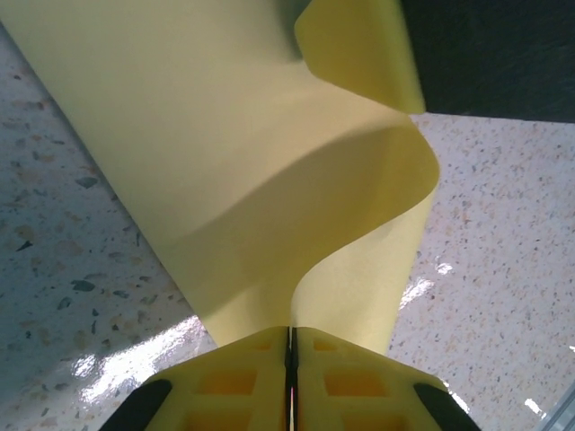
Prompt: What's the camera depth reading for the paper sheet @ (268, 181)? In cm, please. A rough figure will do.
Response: 11 cm.

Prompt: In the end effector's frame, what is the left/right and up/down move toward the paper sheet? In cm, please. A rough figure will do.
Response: 1 cm to the left, 3 cm up.

